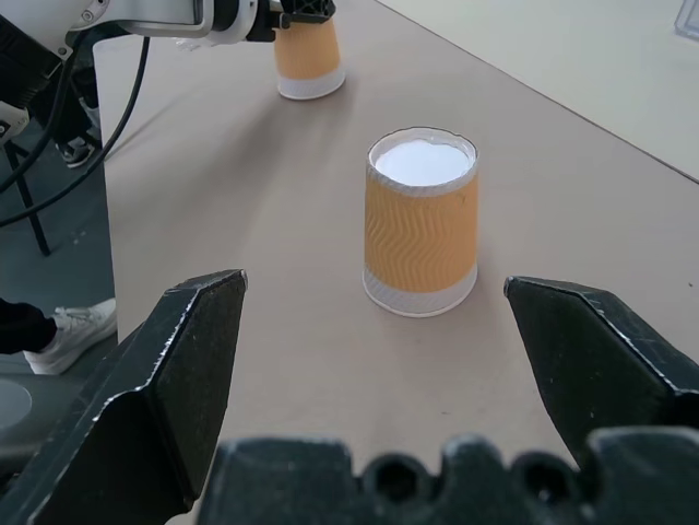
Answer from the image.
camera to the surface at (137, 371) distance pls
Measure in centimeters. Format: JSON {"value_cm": 5.9}
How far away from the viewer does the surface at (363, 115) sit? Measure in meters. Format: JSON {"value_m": 0.425}
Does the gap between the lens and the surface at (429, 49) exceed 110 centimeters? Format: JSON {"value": false}
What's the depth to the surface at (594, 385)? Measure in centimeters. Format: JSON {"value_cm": 7.1}
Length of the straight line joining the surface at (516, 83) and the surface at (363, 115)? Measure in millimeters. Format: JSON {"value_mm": 167}
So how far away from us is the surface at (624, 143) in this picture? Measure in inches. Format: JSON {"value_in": 14.2}
